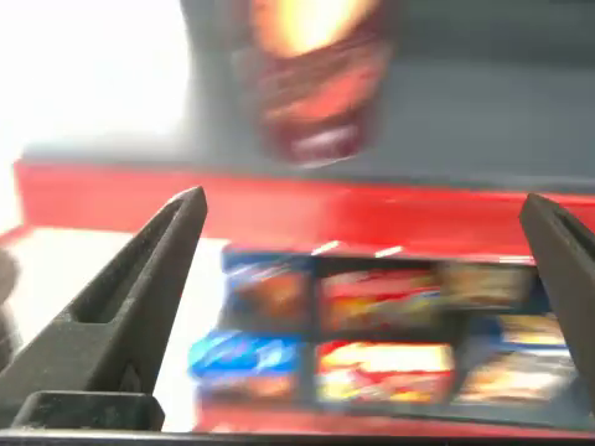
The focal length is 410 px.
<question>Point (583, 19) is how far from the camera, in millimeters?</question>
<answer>343 millimeters.</answer>
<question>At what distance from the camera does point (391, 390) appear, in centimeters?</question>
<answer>45.9 centimeters.</answer>
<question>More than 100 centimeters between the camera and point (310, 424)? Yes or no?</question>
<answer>No.</answer>
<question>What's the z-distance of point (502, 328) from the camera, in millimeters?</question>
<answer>394 millimeters.</answer>
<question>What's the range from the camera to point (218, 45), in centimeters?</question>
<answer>32.5 centimeters.</answer>
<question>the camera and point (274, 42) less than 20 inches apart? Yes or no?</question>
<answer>Yes.</answer>
